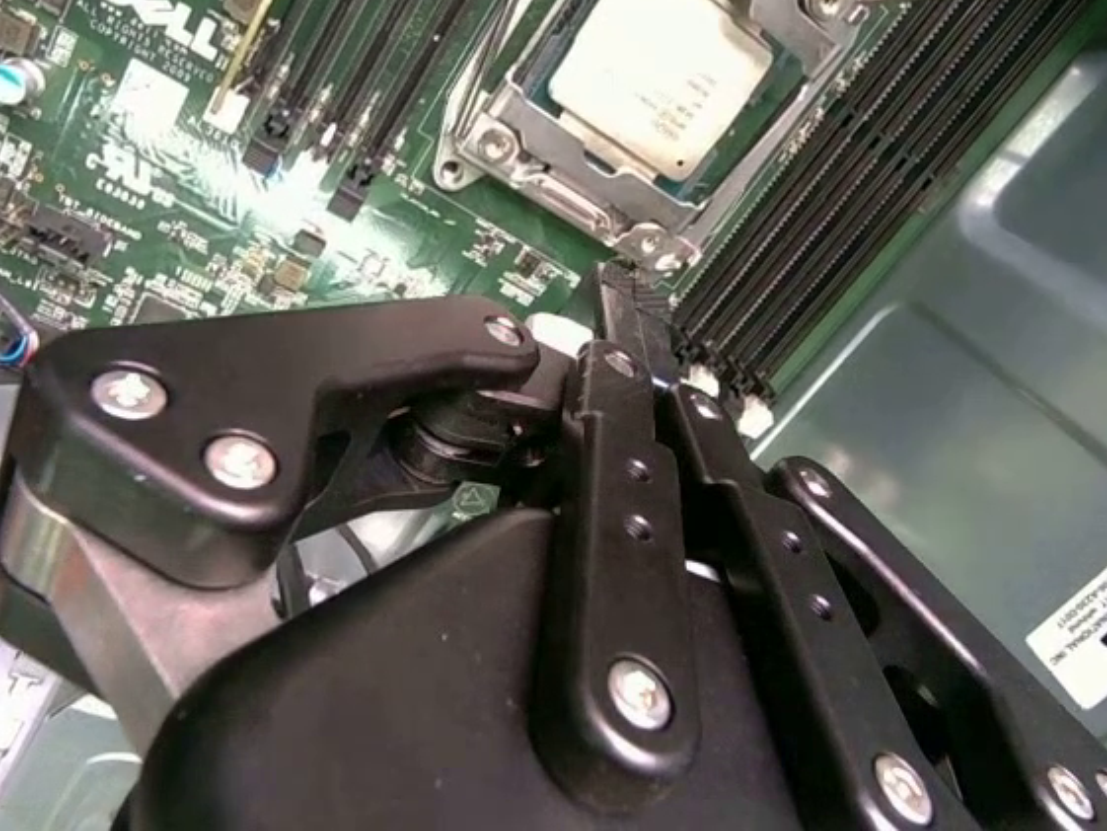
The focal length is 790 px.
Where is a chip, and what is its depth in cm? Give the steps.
Location: (660, 75)
Edge pixels: (584, 23), (728, 130)
Span in pixels = √((728 - 584)² + (130 - 23)²) = 179 px
Actual span ≈ 4.3 cm
Distance from the camera = focal length × actual span / span in pixels = 790 × 4.3 / 179 = 19.0 cm
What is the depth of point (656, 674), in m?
0.07
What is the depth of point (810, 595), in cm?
8.9
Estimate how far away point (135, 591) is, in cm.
6.6
